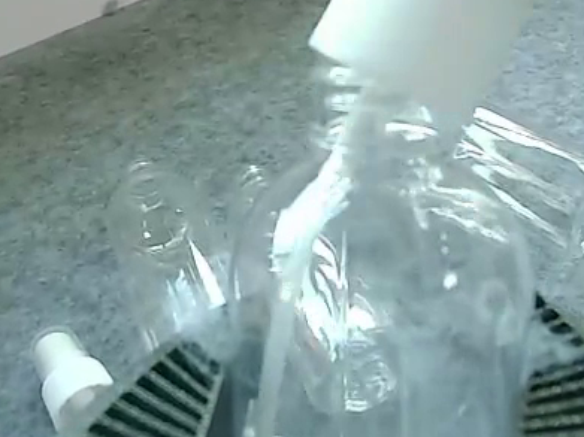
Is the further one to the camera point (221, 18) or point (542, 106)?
point (221, 18)

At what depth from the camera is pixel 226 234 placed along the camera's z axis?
0.29 metres

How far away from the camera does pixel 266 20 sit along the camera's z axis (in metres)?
0.43

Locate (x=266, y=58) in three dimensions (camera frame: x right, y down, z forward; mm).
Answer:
(-15, -95, 399)

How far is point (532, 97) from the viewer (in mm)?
341

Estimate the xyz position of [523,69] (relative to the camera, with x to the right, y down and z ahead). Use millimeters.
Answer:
(124, -80, 361)

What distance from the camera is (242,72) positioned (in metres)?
0.39

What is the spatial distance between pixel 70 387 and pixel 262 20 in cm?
28.8

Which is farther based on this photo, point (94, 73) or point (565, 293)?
point (94, 73)

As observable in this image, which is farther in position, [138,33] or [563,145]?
[138,33]

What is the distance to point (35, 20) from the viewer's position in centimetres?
44.4

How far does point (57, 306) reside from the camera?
0.903ft

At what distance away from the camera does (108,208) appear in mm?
316

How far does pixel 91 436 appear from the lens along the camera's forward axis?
0.304 feet

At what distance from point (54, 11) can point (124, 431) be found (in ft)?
1.36

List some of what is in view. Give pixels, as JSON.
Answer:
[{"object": "clear bottle", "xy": [384, 340]}]

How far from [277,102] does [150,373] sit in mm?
276

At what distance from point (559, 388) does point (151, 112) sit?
311 millimetres
